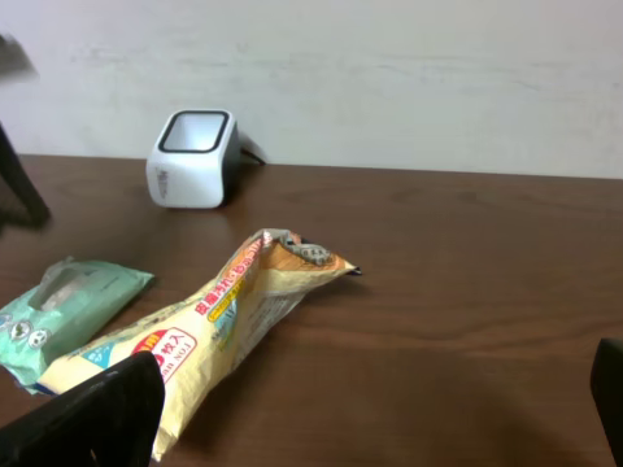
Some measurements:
> Would the yellow snack bag at column 200, row 335 sit on the right once the photo is rotated through 180 degrees?
Yes.
> If sunlight bounced off a mirror at the white barcode scanner and landed on the teal packet at column 51, row 319, which way in the frame would the reflected light travel, left or right?
Left.
> Splitting the photo down the middle, which half would be safe to throw away if the white barcode scanner is needed, left or right?
Right.
> To make 'the white barcode scanner is ___ the camera than the teal packet at column 51, row 319' false, which would you put in the blank, closer to or farther from?
Closer to.
> Suppose a cable pulls the teal packet at column 51, row 319 and the white barcode scanner toward the lens at the same speed. Does the teal packet at column 51, row 319 arrive first?
Yes.
